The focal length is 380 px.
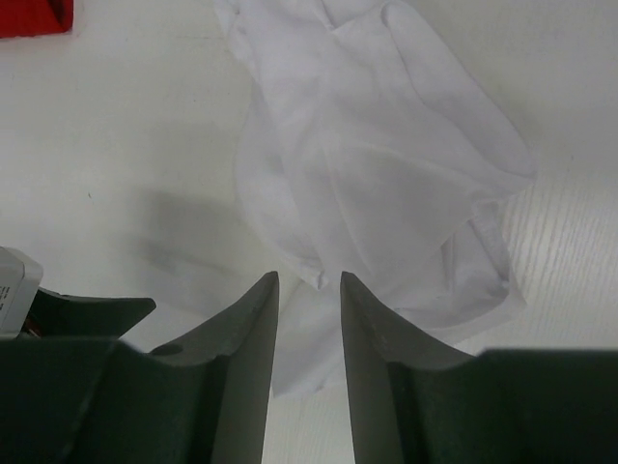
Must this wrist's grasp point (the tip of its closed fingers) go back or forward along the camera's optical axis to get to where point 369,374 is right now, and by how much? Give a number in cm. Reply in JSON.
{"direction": "back", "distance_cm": 7.8}

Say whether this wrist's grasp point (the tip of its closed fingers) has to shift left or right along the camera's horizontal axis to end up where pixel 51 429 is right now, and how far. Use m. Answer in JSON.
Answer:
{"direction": "left", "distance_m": 0.019}

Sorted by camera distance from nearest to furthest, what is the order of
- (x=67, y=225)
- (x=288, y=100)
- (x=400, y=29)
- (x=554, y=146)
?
(x=554, y=146), (x=400, y=29), (x=288, y=100), (x=67, y=225)

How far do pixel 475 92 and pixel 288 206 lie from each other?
0.166 m

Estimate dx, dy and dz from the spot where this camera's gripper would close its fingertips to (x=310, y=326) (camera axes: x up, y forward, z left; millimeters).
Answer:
(-59, 176, -2)

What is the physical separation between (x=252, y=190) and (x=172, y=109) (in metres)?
0.123

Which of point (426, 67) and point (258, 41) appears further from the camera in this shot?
point (258, 41)

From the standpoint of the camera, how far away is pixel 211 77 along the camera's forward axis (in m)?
0.347

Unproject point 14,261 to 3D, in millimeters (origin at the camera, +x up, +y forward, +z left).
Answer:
(-12, 191, 151)

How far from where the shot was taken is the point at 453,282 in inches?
10.76

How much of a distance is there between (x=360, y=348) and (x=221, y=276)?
0.981 ft

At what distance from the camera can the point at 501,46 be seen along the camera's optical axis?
0.247 m

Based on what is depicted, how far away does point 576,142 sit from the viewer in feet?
0.770

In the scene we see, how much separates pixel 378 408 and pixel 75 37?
20.22 inches

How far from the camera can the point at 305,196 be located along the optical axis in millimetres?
318

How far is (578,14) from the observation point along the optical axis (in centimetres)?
22.9

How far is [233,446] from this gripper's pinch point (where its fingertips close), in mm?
82

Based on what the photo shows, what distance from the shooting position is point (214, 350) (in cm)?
7.4

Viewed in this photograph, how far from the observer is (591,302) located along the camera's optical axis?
239mm

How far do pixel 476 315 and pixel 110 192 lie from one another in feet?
1.267

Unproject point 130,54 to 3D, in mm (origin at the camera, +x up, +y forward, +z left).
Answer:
(189, 386, 186)

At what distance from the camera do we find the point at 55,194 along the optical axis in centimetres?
45.7

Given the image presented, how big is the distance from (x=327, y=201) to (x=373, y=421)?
25.3 centimetres

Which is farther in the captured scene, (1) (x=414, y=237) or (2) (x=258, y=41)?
(2) (x=258, y=41)

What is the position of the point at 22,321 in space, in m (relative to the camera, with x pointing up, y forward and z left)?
(-0.044, 0.195, 0.150)

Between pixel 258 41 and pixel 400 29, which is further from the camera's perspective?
pixel 258 41

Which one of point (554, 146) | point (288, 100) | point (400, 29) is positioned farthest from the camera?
point (288, 100)
